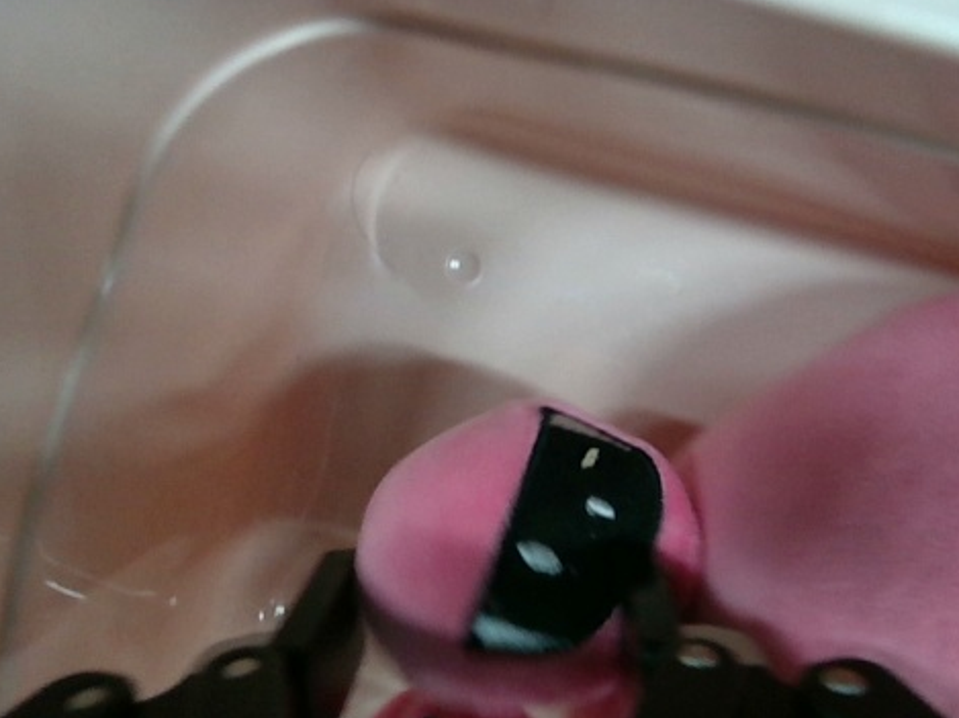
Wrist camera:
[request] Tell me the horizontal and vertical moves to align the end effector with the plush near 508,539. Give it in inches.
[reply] Right by 0.2 inches; up by 0.8 inches
